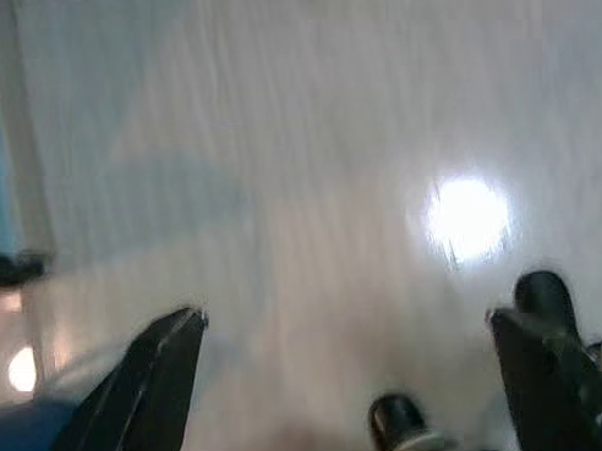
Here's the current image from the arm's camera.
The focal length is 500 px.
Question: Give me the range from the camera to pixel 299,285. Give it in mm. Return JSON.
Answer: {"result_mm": 670}

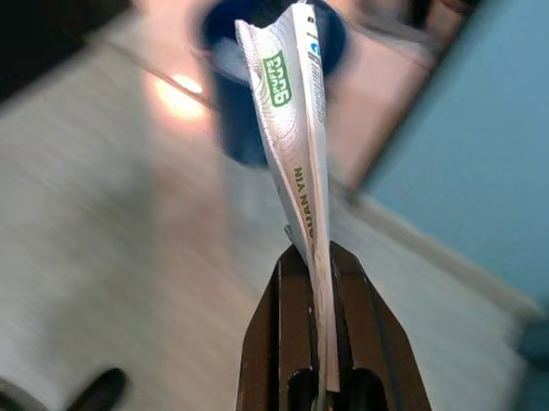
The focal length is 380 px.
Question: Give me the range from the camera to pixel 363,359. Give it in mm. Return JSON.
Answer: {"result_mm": 66}

